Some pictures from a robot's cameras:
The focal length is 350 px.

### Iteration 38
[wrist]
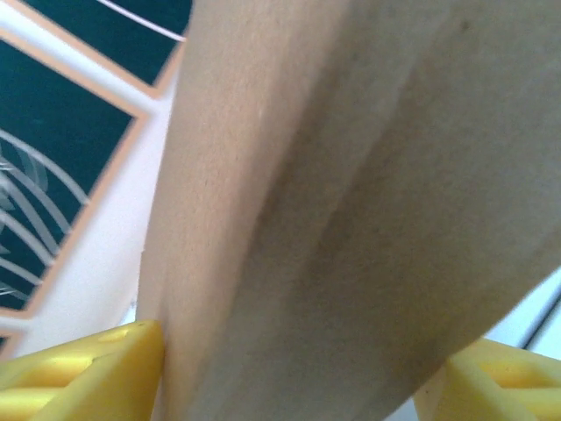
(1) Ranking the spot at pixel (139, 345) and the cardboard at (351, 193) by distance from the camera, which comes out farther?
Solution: the spot at pixel (139, 345)

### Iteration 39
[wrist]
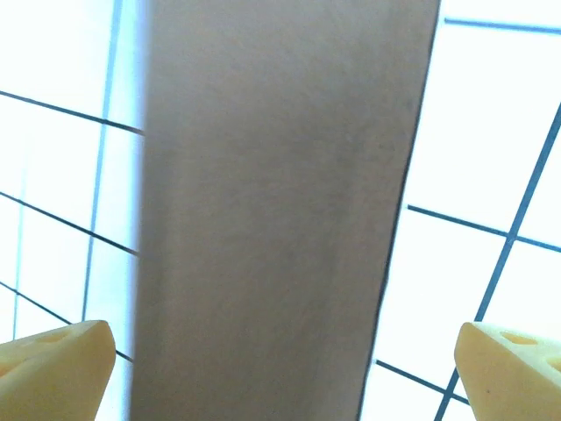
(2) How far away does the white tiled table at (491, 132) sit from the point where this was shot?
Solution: 17.9 cm

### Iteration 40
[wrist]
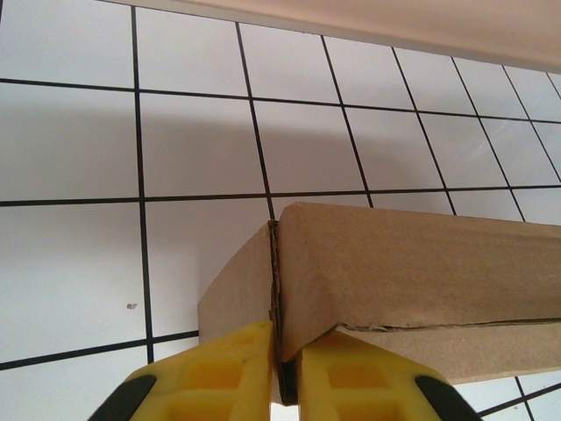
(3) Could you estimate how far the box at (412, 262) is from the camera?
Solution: 9.7 cm
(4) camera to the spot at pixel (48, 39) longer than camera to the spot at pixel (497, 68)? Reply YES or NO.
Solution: NO
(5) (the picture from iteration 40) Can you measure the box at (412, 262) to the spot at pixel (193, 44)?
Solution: 31.3 cm

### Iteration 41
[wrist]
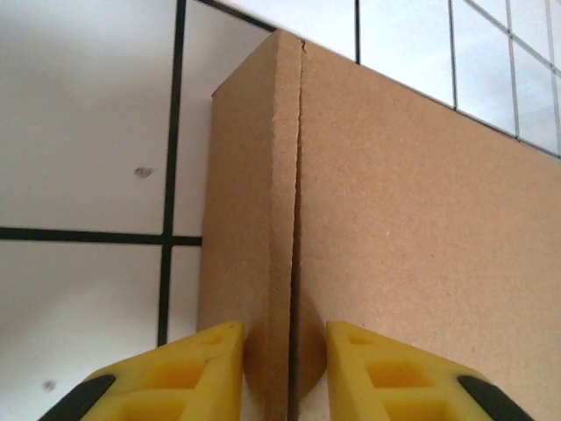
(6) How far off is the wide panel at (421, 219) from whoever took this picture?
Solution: 12.6 cm
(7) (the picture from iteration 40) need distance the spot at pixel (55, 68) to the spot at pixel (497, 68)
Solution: 54.9 cm
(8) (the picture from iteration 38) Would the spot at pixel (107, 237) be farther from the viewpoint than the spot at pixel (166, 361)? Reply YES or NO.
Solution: YES

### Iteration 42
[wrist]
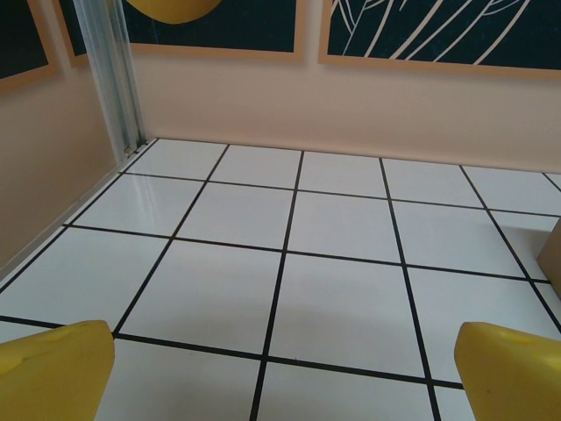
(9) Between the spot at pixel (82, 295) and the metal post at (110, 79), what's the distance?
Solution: 31.6 cm
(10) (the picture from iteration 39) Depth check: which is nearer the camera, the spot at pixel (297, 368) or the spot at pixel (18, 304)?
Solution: the spot at pixel (297, 368)
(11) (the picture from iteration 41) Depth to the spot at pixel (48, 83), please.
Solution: 10.9 cm
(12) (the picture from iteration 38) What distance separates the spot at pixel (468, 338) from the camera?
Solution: 7.1 cm
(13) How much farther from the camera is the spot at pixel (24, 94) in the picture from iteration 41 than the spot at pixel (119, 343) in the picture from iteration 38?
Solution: 2.8 cm
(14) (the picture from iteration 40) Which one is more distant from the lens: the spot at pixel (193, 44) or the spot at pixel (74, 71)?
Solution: the spot at pixel (193, 44)
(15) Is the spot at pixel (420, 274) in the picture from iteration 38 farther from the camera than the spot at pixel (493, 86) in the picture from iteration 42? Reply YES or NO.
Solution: NO
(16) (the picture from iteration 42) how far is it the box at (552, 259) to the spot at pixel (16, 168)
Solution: 47.9 cm
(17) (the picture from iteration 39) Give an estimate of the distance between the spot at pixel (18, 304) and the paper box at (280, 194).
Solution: 33.0 cm
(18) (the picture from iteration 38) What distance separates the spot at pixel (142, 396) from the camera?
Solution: 8.1 cm
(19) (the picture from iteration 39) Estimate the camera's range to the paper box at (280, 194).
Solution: 23.1 cm
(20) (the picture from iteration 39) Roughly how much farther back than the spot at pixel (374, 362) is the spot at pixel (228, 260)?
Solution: 3.5 cm
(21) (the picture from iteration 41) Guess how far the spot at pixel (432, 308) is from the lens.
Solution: 12.5 cm
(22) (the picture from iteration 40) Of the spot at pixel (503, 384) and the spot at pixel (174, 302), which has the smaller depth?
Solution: the spot at pixel (174, 302)
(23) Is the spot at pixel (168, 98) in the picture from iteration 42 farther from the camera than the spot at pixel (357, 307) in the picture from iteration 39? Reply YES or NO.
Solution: YES
